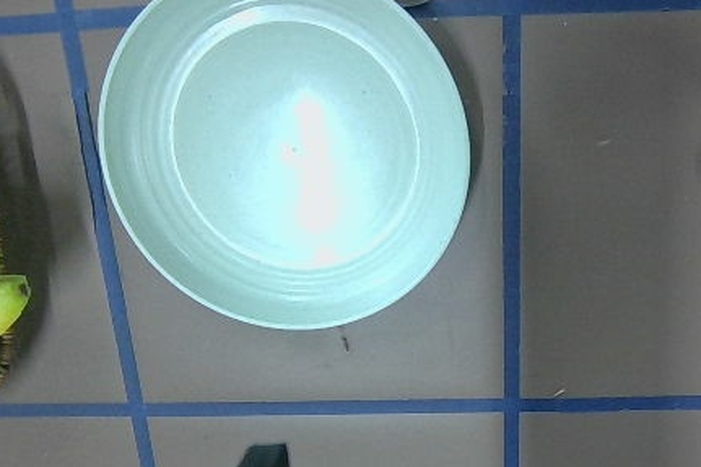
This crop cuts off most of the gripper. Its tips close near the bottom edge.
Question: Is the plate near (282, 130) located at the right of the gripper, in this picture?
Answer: No

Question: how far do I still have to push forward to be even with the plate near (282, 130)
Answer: Roughly 27.3 centimetres.

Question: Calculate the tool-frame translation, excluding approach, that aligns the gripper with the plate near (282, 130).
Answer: Left: 11.7 centimetres / up: 6.0 centimetres.

